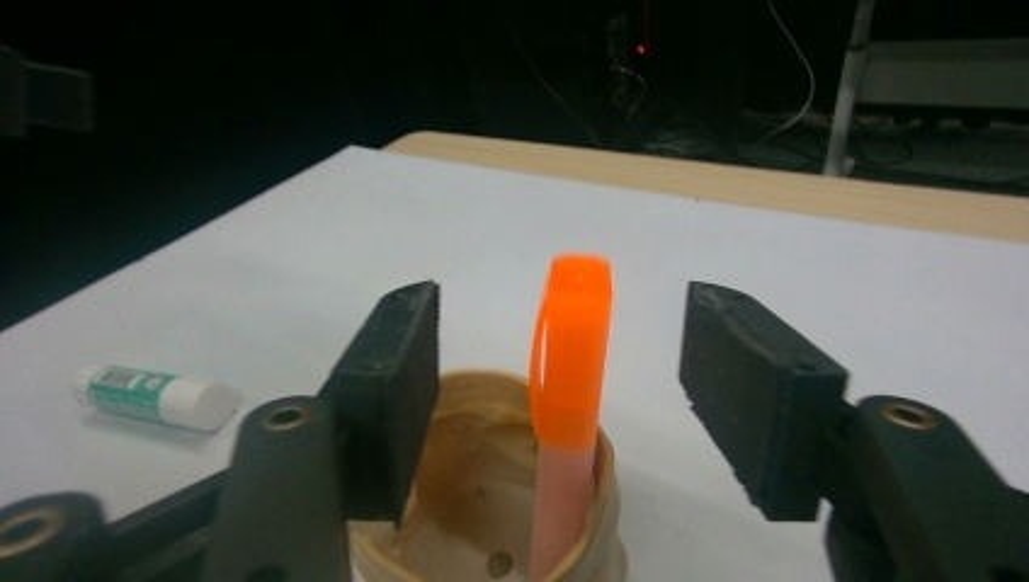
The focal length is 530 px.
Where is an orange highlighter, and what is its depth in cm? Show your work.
Pixel: (573, 323)
Opposite edges: (532, 415), (595, 421)
Span in pixels = √((595 − 532)² + (421 − 415)²) = 63 px
Actual span ≈ 1.4 cm
Depth = focal length × actual span ÷ span in pixels = 530 × 1.4 ÷ 63 = 11.8 cm
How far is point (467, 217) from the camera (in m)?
0.41
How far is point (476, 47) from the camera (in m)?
1.44
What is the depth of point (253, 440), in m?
0.07
